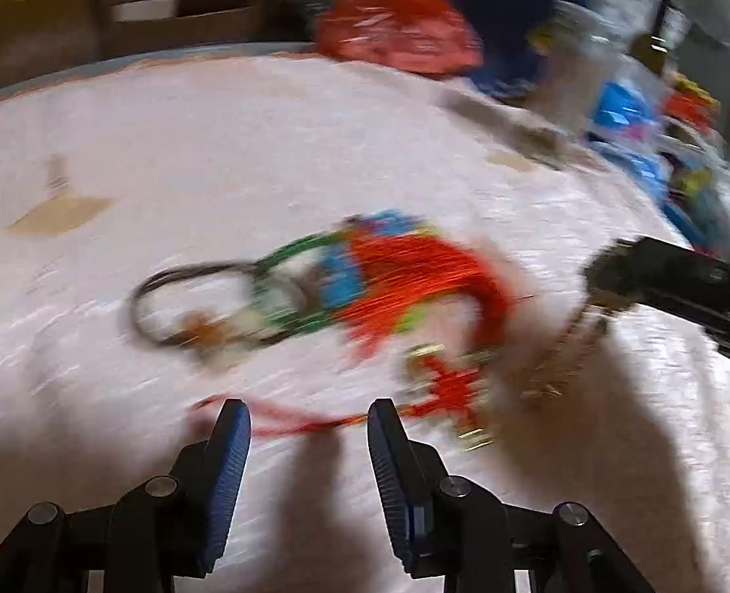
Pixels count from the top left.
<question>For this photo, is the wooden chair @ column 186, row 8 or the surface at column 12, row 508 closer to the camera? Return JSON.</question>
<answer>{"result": "surface at column 12, row 508"}</answer>
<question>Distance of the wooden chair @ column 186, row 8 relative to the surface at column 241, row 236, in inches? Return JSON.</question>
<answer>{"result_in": 37.8}</answer>
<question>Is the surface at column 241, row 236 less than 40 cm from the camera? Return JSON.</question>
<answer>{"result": true}</answer>
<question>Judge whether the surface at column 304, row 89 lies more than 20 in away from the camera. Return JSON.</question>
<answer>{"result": false}</answer>
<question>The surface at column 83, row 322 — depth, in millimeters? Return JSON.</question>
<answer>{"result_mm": 148}</answer>
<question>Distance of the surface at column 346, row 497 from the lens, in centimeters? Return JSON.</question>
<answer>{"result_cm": 12.8}</answer>
